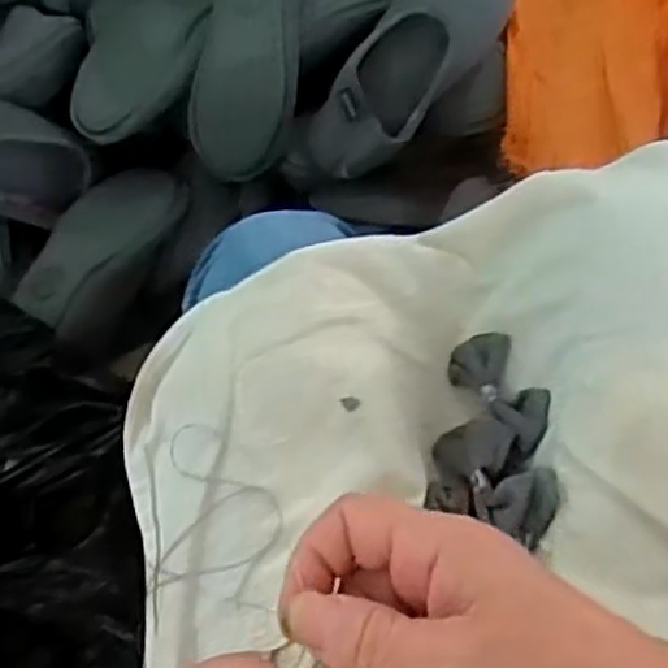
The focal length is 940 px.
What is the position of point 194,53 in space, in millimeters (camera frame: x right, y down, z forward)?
(-129, -258, 856)

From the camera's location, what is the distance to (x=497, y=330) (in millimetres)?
552

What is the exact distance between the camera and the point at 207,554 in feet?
1.521

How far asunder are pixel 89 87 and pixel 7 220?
5.83 inches

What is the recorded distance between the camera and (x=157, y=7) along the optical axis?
0.865 meters

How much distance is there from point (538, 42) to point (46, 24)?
1.514 ft

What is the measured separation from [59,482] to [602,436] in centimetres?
44.4

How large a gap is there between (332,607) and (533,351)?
260 mm

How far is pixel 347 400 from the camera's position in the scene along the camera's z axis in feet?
1.590

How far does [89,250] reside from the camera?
2.883 ft

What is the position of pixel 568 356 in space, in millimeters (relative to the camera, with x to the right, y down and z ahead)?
(128, 12, 511)

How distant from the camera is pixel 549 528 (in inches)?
19.23

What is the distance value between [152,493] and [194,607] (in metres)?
0.076

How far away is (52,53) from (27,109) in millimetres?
58

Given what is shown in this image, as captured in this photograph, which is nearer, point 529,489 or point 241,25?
point 529,489

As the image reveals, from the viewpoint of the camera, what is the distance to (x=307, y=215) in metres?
0.559

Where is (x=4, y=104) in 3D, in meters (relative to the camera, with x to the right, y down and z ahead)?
(-0.305, -0.213, 0.870)

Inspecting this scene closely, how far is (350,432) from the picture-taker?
0.479 m

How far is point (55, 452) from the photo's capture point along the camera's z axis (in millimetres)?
751

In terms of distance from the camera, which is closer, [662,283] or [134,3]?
[662,283]

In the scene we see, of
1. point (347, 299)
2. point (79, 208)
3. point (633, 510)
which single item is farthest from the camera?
point (79, 208)

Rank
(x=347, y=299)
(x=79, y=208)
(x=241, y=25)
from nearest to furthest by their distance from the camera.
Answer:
(x=347, y=299) < (x=241, y=25) < (x=79, y=208)

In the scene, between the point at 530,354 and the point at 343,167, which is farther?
the point at 343,167
